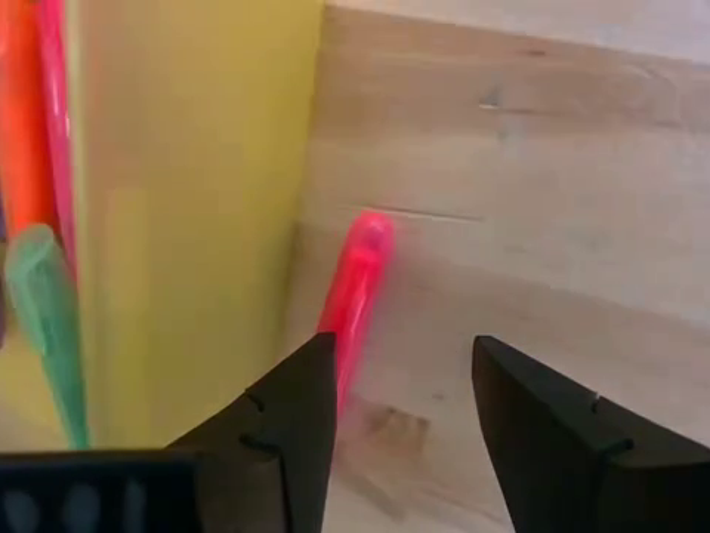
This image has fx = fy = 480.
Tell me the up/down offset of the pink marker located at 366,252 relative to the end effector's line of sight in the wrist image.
Up 22 millimeters.

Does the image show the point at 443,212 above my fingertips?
Yes.

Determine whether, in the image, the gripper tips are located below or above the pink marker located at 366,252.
Below.

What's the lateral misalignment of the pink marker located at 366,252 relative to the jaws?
Left 10 millimeters.

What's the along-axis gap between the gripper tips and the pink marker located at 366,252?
7 millimeters.

